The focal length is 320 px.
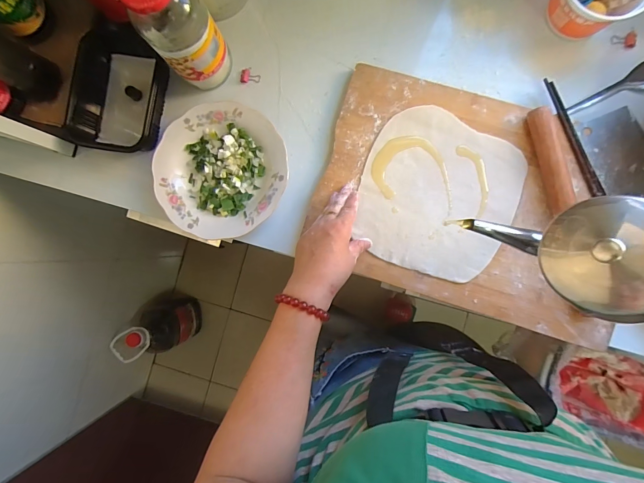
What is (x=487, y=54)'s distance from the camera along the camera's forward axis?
485mm

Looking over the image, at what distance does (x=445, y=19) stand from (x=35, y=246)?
3.110 feet

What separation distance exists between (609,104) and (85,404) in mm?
1482

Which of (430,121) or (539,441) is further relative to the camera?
(430,121)

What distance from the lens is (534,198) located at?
458mm

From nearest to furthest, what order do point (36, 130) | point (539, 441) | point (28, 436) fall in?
point (539, 441), point (36, 130), point (28, 436)

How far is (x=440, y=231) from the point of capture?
466 mm

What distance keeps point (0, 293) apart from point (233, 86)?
0.646 m

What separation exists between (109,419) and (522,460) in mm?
1356

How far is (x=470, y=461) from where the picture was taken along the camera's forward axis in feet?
0.680

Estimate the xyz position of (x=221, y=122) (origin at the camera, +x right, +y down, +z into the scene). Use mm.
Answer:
(-148, -176, 481)

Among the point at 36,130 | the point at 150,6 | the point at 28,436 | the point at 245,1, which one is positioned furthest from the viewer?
the point at 28,436

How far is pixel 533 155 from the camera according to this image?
0.455 meters

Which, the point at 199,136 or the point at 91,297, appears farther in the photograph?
the point at 91,297

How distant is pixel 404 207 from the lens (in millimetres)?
467

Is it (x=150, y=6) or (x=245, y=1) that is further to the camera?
(x=245, y=1)

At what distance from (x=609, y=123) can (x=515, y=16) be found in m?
0.207

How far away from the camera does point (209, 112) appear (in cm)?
47.9

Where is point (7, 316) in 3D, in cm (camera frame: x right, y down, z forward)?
(-68.5, 16.3, 70.8)

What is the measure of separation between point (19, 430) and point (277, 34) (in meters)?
1.111

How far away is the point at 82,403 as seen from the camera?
102.2cm

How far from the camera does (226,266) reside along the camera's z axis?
131.6cm

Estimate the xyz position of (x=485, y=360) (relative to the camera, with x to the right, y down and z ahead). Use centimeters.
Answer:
(18.8, 13.7, 37.3)
